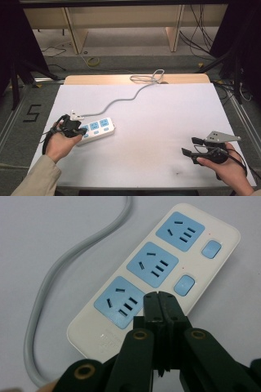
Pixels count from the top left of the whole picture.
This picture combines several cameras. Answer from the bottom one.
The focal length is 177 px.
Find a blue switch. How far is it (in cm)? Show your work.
Position in the image: (183, 285)
Edge pixels: (177, 293), (190, 277)
Size in the image = √((190 − 177)² + (293 − 277)²) = 21 px
Actual size ≈ 1.7 cm
Depth = focal length × actual size ÷ size in the image = 177 × 1.7 ÷ 21 = 14.3 cm
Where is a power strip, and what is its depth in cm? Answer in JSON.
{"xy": [156, 273], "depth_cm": 15.0}
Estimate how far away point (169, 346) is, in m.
0.080
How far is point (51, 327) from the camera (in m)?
0.172
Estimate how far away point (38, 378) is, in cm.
15.3
